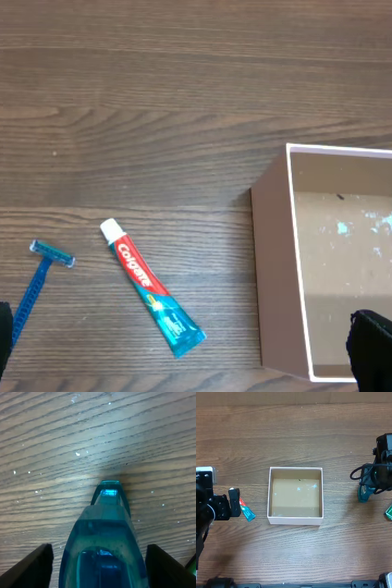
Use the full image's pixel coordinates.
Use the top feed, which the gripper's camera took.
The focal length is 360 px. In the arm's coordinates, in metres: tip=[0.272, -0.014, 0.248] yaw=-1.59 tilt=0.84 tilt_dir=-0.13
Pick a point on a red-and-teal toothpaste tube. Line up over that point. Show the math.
Red-and-teal toothpaste tube: pixel (153, 302)
Going straight down, the gripper lands at: (143, 332)
Gap right in the image ≈ 0.006 m
Gap up in the image ≈ 0.027 m
Image right, in the arm's axes = (cos(yaw), sin(yaw)) = (cos(-1.59), sin(-1.59)) = (-0.019, -1.000)
Image up, in the arm's axes = (-sin(yaw), cos(yaw)) = (1.000, -0.019)
Move = gap right × image right + gap up × image up = 0.006 × (-0.019, -1.000) + 0.027 × (1.000, -0.019) = (0.027, -0.007) m
Goal = tip + move = (0.272, -0.014) + (0.027, -0.007) = (0.299, -0.021) m
Length of the move = √(0.027² + (-0.007)²) = 0.028 m
Lined up before the move (within 0.02 m)? 0.028 ≥ 0.02, so no
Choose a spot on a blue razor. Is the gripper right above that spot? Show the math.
Blue razor: pixel (36, 288)
Going straight down, the gripper lands at: (143, 332)
Gap right in the image ≈ -0.103 m
Gap up in the image ≈ 0.037 m
Image right, in the arm's axes = (cos(yaw), sin(yaw)) = (cos(-1.59), sin(-1.59)) = (-0.019, -1.000)
Image up, in the arm's axes = (-sin(yaw), cos(yaw)) = (1.000, -0.019)
Move = gap right × image right + gap up × image up = -0.103 × (-0.019, -1.000) + 0.037 × (1.000, -0.019) = (0.039, 0.102) m
Goal = tip + move = (0.272, -0.014) + (0.039, 0.102) = (0.311, 0.088) m
Length of the move = √(0.039² + 0.102²) = 0.109 m
Lined up (within 0.02 m)? 0.109 ≥ 0.02, so no
